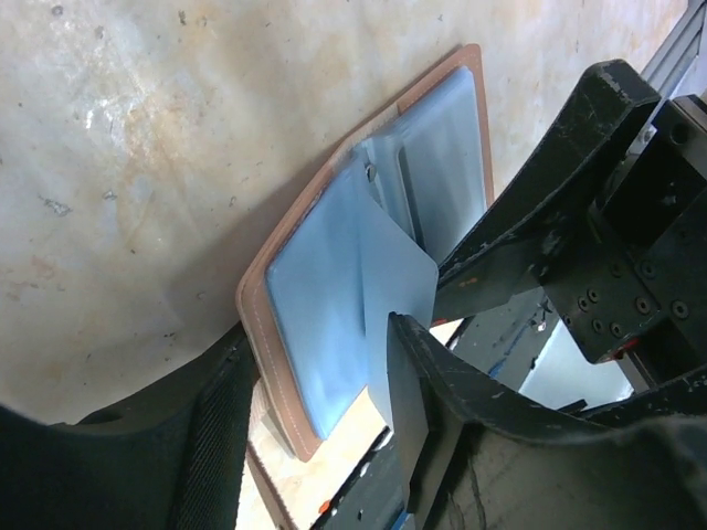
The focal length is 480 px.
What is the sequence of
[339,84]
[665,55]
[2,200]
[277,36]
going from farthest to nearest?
[665,55]
[339,84]
[277,36]
[2,200]

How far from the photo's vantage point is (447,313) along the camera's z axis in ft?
0.639

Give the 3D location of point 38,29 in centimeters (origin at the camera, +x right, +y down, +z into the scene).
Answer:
(-6.3, -4.7, 9.2)

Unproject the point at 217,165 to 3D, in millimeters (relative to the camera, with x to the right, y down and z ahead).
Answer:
(-38, -28, 130)

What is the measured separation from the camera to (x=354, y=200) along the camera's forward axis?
16.7 cm

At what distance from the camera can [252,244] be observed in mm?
147

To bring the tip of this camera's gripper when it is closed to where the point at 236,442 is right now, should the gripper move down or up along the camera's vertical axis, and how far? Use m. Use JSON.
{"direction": "down", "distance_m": 0.022}

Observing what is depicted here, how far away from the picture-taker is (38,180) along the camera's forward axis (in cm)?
9.8

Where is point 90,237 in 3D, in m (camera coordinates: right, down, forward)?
(-0.062, -0.006, 0.109)

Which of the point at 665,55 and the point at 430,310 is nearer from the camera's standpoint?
the point at 430,310

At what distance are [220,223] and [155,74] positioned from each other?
0.140ft

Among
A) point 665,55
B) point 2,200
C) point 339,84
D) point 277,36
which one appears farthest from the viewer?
point 665,55

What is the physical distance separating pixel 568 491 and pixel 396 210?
14.1 cm

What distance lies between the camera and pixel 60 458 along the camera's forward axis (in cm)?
4.2

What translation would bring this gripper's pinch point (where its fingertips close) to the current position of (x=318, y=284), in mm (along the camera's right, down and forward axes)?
(-4, -13, 11)

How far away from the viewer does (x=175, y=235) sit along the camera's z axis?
0.412 ft

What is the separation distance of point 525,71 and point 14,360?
10.23 inches

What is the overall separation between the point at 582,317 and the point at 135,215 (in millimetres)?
164

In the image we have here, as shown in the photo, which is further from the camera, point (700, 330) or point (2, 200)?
point (700, 330)

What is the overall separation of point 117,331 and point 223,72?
7.4cm

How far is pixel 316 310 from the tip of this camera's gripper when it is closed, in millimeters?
14

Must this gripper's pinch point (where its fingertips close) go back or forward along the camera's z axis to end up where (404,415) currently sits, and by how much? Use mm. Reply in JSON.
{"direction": "back", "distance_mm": 25}

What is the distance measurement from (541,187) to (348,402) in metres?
0.106

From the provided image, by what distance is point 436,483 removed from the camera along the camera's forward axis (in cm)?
8.9

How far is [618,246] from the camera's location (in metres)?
0.166

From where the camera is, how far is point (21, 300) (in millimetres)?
101
